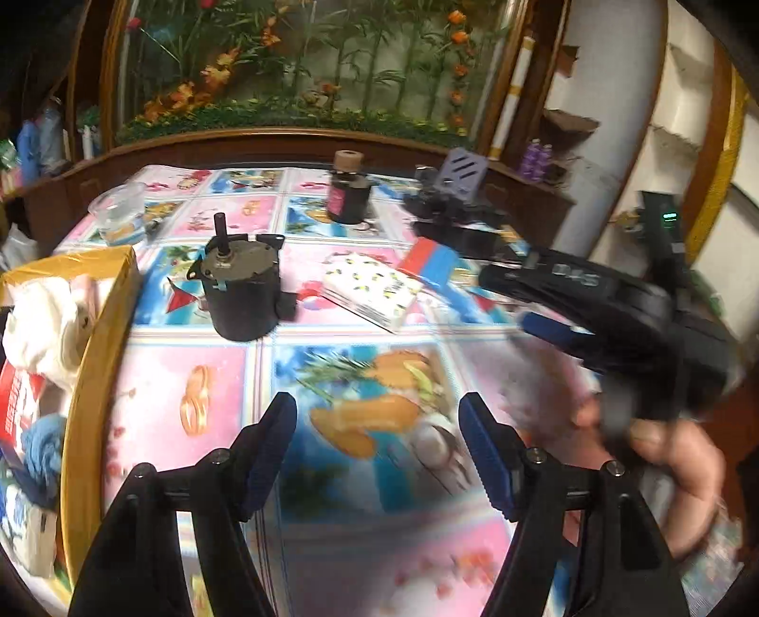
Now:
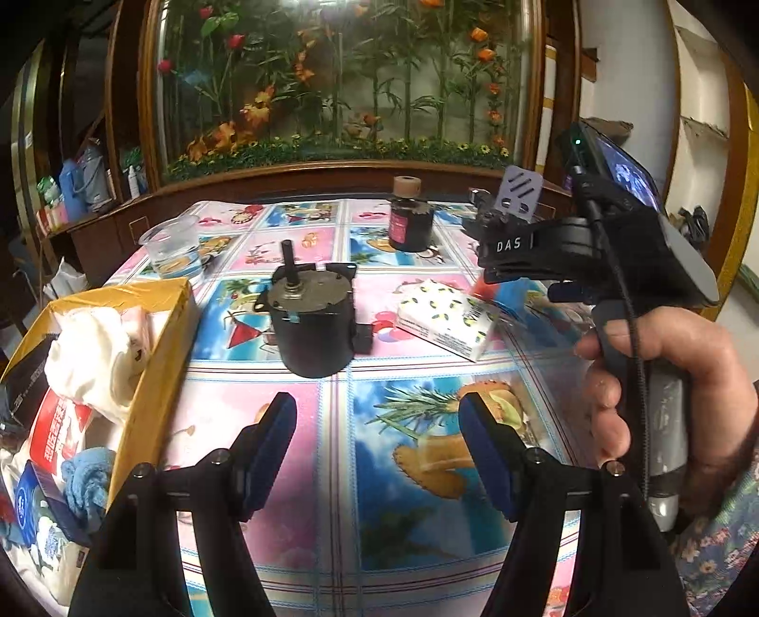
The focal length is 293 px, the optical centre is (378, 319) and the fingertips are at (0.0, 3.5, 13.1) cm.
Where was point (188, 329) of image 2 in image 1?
[130, 295]
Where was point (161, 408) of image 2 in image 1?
[105, 374]
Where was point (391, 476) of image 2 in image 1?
[307, 435]
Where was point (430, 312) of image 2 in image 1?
[352, 283]
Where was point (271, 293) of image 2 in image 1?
[204, 262]
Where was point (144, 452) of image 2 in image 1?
[92, 415]
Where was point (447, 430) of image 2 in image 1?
[360, 395]
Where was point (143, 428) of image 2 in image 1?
[90, 393]
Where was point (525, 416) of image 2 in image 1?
[438, 387]
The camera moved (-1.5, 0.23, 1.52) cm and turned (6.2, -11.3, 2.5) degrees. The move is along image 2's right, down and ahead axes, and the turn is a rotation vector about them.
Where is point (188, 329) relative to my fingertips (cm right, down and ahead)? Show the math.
Match in image 1: (130, 295)
Lens distortion: too large to triangulate
Estimated depth ≈ 21.3 cm
Right of the camera ≈ -16.3 cm
Down from the camera ≈ 0.8 cm
From the fingertips = (right, down, depth) - fingertips = (-16.3, 0.8, 21.3) - (0.0, 3.5, 13.1) = (-16.3, -2.7, 8.2) cm
Between the fingers? no
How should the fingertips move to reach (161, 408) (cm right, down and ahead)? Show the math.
Match in image 1: (105, 374)
Lens distortion: too large to triangulate
Estimated depth ≈ 14.7 cm
Right of the camera ≈ -14.3 cm
Down from the camera ≈ 5.9 cm
From the fingertips = (right, down, depth) - fingertips = (-14.3, 5.9, 14.7) - (0.0, 3.5, 13.1) = (-14.3, 2.4, 1.6) cm
Between the fingers? no
